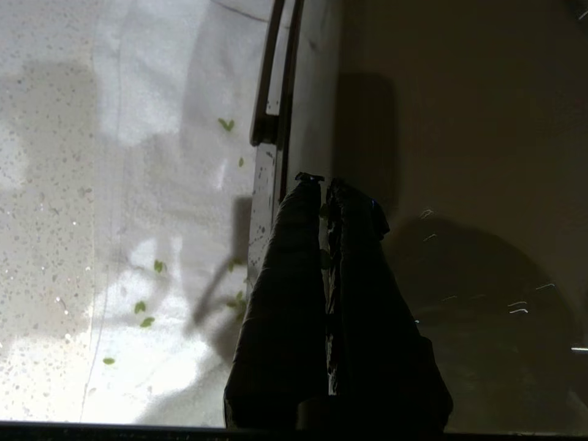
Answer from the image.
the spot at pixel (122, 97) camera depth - 33.9 cm
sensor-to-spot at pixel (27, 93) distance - 32.3 cm
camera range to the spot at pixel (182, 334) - 32.9 cm
